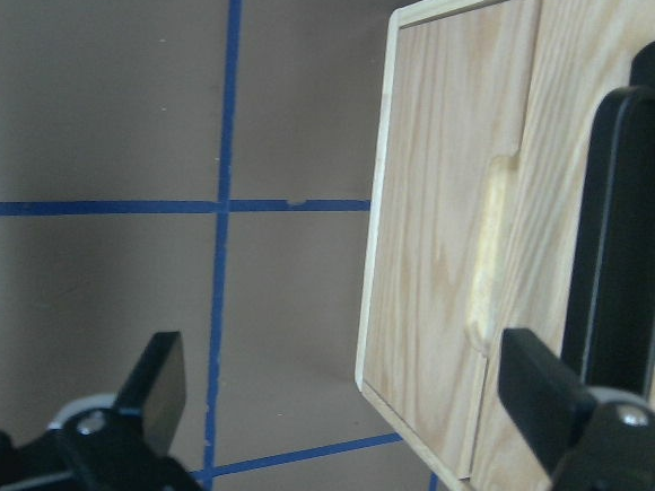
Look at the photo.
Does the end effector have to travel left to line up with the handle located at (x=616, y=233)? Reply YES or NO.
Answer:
NO
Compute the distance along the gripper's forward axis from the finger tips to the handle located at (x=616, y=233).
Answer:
63 mm
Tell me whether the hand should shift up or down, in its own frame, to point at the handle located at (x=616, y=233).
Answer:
up
